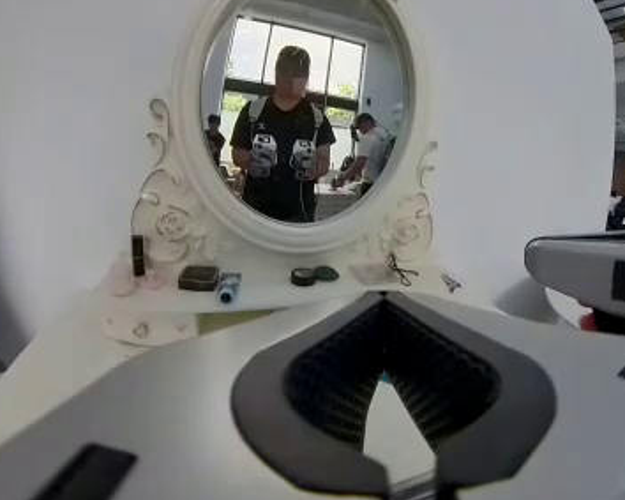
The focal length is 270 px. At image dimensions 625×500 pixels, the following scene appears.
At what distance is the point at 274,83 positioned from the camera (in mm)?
474

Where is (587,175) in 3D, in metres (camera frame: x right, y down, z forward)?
(1.266, -0.256, 0.801)

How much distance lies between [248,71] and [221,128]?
0.409 ft

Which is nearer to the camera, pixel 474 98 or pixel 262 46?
pixel 262 46

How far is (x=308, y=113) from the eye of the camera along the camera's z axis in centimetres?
50.9

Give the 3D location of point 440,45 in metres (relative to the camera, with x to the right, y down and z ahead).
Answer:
(0.299, -0.494, 0.467)

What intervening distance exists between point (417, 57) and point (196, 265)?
65.9 cm

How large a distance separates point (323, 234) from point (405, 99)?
36.3 centimetres

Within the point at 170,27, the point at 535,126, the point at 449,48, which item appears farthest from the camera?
the point at 535,126

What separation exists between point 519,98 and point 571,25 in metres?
0.63

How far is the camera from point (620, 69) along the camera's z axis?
138.3cm

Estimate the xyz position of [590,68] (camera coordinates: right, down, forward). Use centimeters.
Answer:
(128.9, -77.2, 60.6)

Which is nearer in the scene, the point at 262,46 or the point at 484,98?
the point at 262,46

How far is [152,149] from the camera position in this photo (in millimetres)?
459

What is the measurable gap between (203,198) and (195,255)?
11.4 centimetres

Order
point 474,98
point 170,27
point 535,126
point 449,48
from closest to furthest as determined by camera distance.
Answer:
point 170,27 < point 449,48 < point 474,98 < point 535,126

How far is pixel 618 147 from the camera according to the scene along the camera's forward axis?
9.168 ft

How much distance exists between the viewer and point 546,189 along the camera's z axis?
73.2cm

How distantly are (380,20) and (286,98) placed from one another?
0.956 feet

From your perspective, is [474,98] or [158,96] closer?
[158,96]

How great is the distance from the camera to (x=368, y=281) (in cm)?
57.9

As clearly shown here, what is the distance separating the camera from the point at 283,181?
0.55 metres

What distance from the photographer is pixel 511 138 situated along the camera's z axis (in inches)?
24.05
